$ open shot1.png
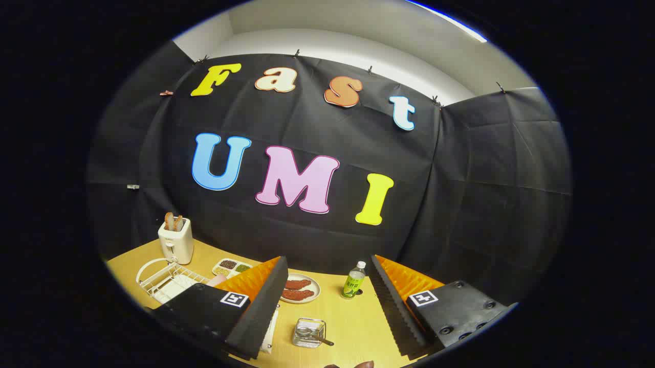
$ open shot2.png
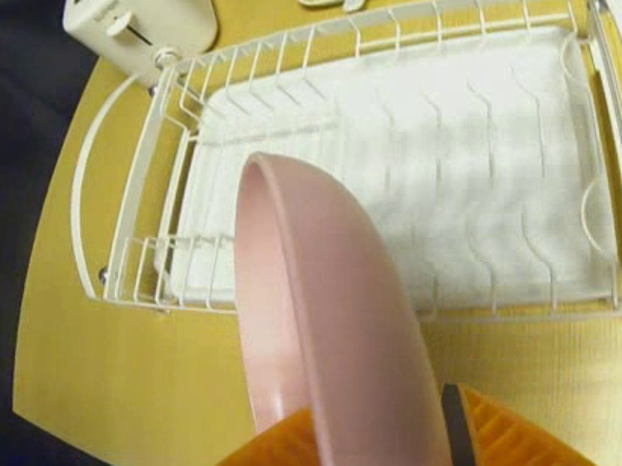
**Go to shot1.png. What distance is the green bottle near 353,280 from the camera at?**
50.6 centimeters.

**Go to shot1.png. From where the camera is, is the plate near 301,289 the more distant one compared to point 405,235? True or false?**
False.

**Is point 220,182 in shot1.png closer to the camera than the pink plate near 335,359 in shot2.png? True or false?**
False.

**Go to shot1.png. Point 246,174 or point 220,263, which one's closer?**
Point 220,263.

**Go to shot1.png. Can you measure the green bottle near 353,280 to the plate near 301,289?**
21.7 centimeters.

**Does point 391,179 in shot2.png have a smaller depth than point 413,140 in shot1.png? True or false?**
True.

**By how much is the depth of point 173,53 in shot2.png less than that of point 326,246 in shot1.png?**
28.1 centimeters.

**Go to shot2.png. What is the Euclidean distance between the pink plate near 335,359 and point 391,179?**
29.7 centimeters.

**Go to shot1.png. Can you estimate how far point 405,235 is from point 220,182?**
104.9 centimeters.

